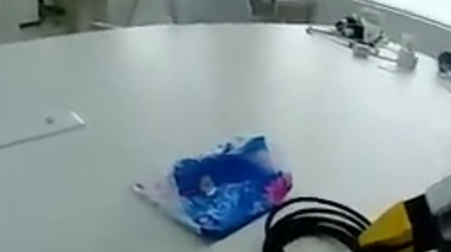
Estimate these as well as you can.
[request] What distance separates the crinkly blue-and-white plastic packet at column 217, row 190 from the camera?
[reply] Somewhere near 34.8cm.
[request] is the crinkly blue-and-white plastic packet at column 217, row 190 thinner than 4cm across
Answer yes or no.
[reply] No.
